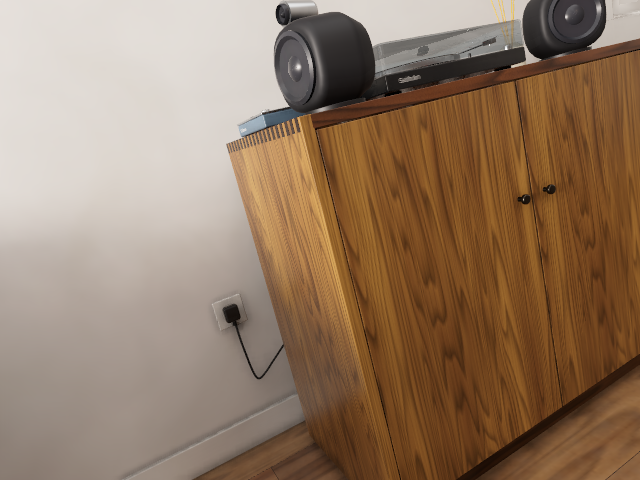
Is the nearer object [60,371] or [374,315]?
[374,315]

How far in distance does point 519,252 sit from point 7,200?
1161 millimetres

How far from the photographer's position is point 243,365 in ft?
4.391

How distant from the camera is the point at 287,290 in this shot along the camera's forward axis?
1.096 metres

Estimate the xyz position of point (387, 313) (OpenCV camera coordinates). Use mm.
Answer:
(127, 138, 860)

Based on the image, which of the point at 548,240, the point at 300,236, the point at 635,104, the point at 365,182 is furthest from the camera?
the point at 635,104

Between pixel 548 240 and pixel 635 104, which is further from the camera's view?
pixel 635 104

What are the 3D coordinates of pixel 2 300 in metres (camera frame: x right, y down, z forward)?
(-0.739, 0.141, 1.064)

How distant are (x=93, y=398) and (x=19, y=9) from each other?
36.96 inches

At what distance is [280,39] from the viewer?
85.0 centimetres

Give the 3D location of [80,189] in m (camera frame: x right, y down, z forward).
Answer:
(-0.583, -0.123, 1.113)

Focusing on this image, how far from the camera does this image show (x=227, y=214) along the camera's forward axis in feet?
4.188

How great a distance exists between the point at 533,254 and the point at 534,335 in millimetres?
188

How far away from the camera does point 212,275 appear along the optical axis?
1.274 m

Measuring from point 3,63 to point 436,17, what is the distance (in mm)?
1254

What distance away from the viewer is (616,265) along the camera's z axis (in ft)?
3.795

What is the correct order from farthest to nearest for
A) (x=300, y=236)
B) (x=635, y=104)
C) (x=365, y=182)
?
(x=635, y=104) > (x=300, y=236) > (x=365, y=182)

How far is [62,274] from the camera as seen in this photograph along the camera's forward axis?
1.113 m

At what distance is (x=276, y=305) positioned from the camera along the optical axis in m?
1.225

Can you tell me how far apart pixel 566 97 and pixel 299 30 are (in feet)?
2.049

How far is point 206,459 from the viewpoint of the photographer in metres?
1.301

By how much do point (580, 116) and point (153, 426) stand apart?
1.326 meters

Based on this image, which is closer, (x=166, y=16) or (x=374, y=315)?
(x=374, y=315)
